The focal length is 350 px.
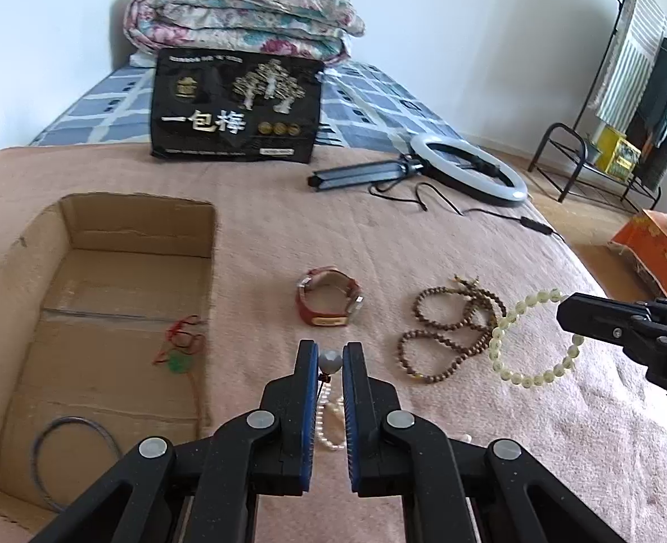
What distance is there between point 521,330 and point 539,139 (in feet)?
7.19

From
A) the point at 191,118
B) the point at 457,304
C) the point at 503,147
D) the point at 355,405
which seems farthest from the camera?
the point at 503,147

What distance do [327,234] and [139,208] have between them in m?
0.20

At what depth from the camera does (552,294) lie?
6.58 inches

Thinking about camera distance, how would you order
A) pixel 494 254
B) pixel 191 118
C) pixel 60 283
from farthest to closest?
1. pixel 494 254
2. pixel 191 118
3. pixel 60 283

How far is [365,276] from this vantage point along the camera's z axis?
349 millimetres

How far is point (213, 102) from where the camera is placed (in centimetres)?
40.0

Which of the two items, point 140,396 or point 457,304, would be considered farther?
point 457,304

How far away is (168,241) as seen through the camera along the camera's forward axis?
0.29 meters

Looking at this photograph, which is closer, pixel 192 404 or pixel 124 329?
pixel 192 404

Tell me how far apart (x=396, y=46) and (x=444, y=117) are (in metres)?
0.51

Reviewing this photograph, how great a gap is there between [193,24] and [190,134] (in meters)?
0.69

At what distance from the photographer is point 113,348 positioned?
8.71 inches

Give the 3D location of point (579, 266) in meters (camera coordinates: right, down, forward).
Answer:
(0.423, -0.005, 0.488)

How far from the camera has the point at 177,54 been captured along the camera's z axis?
1.154 feet

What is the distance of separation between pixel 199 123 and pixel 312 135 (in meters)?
0.16

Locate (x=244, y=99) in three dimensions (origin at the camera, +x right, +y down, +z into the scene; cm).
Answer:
(-11.9, -23.0, 41.6)

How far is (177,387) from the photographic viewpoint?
0.707 feet

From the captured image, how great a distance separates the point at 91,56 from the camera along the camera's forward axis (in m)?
0.61

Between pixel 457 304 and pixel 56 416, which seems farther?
pixel 457 304

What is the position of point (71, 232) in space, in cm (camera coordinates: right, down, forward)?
(-25.3, -3.6, 26.4)

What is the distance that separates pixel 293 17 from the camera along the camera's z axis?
0.84 m

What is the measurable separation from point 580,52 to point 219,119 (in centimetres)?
234.9
